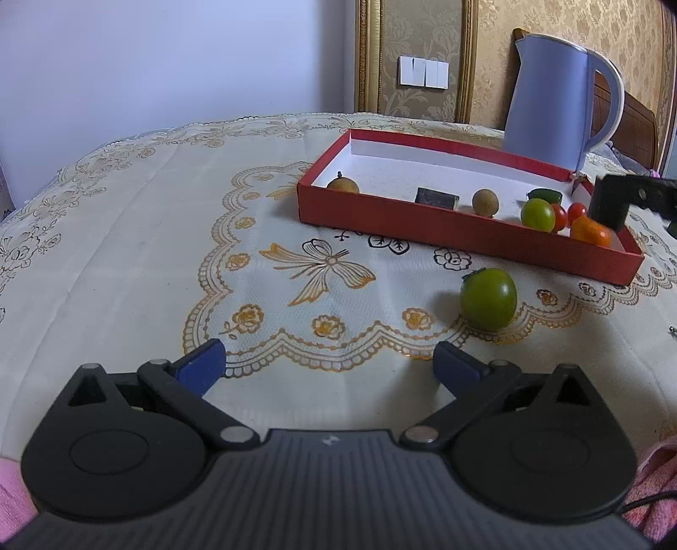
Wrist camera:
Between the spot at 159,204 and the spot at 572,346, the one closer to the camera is the spot at 572,346.
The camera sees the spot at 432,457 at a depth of 0.05 meters.
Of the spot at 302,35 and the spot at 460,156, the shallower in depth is the spot at 460,156.
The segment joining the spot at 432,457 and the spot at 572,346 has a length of 0.16 meters.
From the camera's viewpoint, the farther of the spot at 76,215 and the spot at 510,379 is the spot at 76,215.
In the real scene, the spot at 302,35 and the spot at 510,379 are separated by 0.95 meters, point to point.
